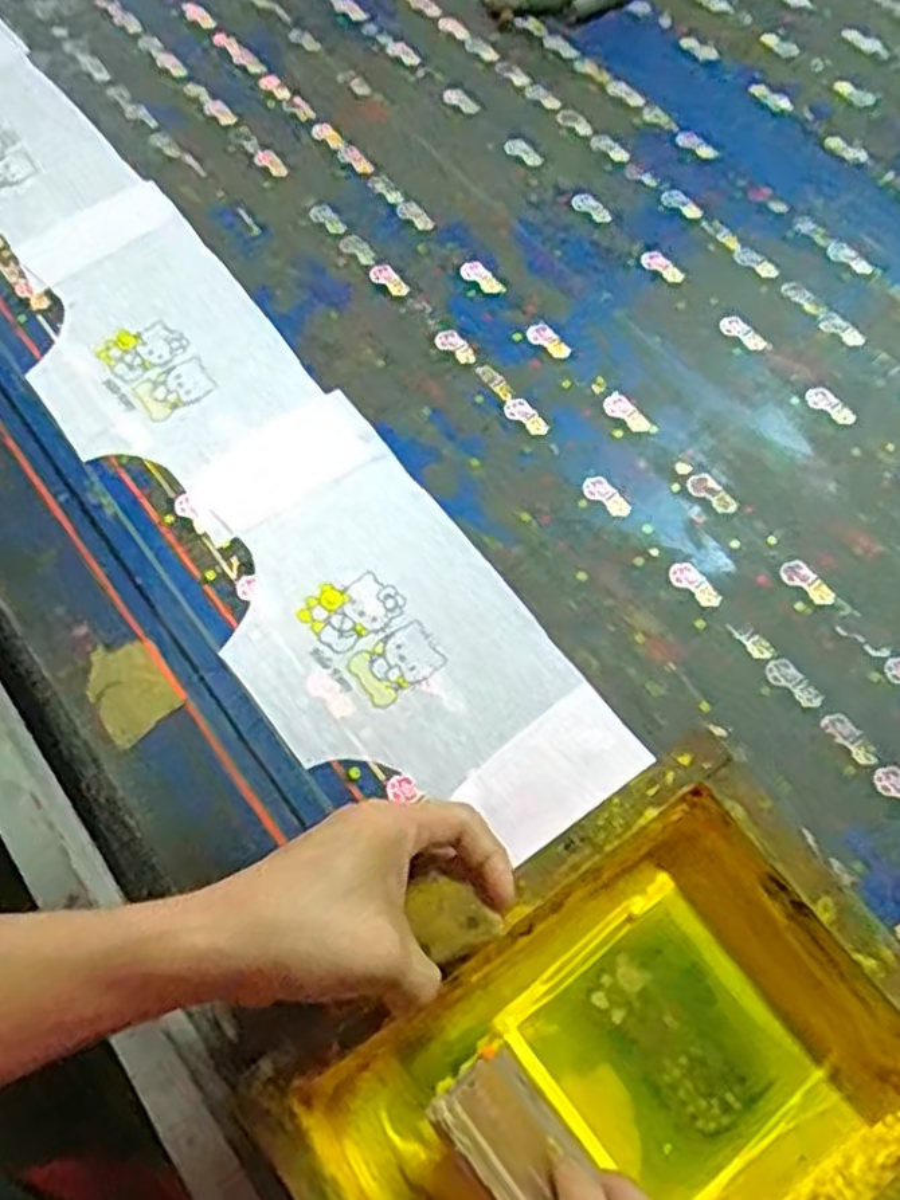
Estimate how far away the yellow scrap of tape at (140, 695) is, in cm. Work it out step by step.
Endpoints: (98, 645), (153, 730)
Real span ≈ 5.8 cm
Span in pixels = √((153 − 98)² + (730 − 645)²) = 101 px
Focal length ≈ 930 px
Distance from the camera = focal length × real span / span in pixels = 930 × 5.8 / 101 = 53.4 cm
